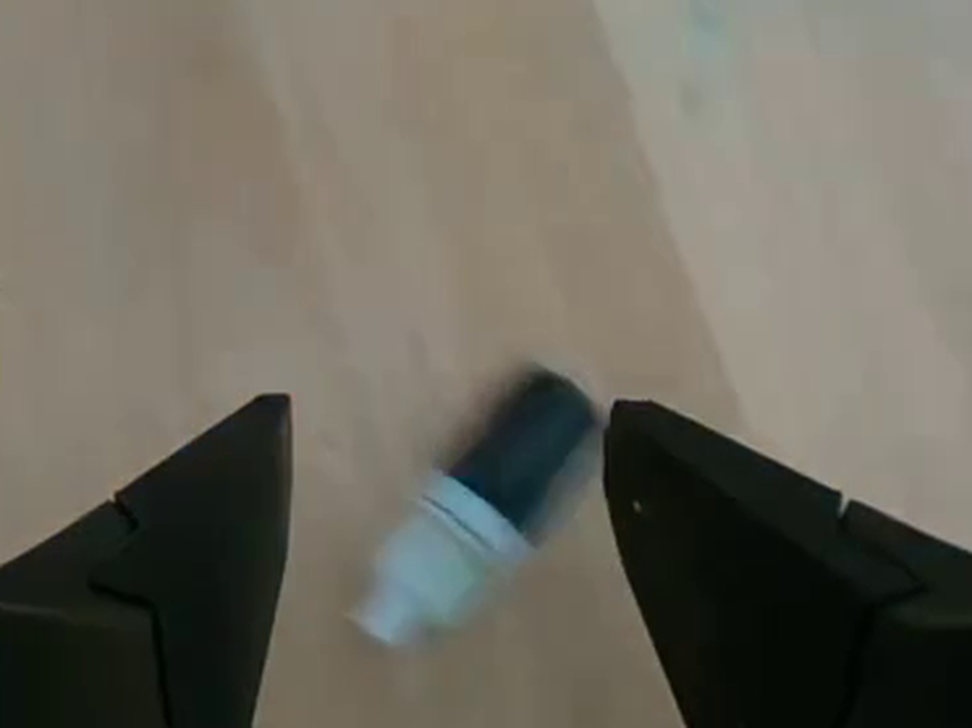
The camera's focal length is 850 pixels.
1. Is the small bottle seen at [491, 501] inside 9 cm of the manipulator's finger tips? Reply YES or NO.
YES
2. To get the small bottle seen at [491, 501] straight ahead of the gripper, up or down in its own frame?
down
